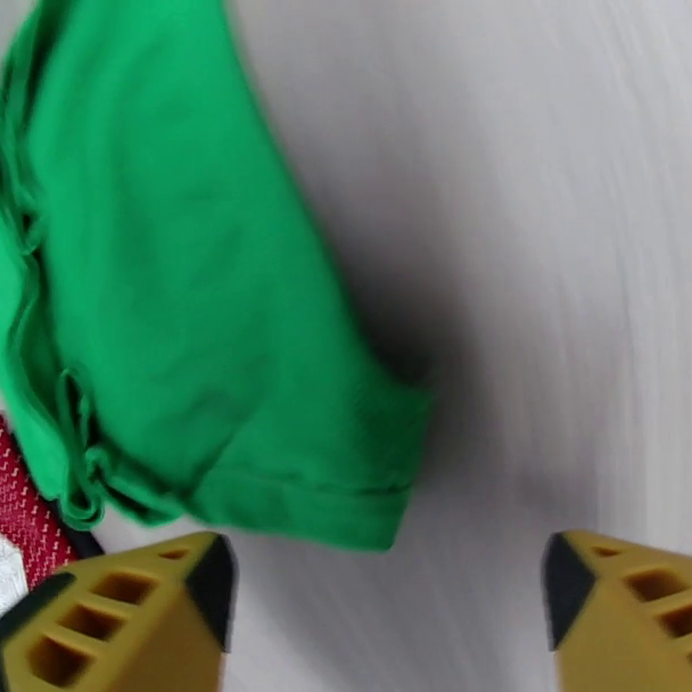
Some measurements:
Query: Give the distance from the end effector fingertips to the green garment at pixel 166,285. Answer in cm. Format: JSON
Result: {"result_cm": 11.5}
